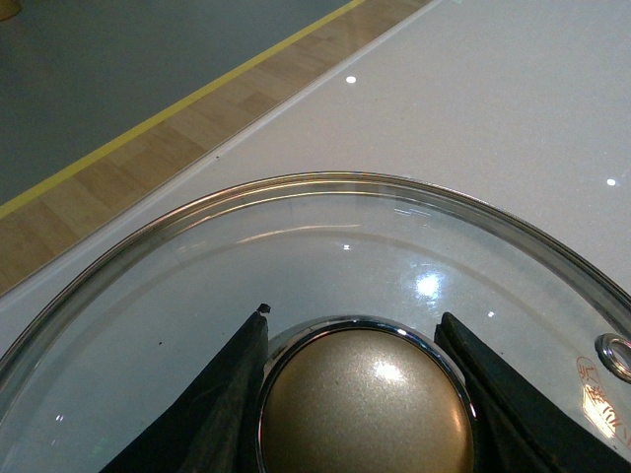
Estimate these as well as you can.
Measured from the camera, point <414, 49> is 30 cm away.
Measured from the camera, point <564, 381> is 15 cm away.
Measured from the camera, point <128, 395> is 16 cm away.
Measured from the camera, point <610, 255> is 18 cm away.
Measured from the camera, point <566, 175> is 21 cm away.
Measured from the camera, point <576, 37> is 31 cm away.
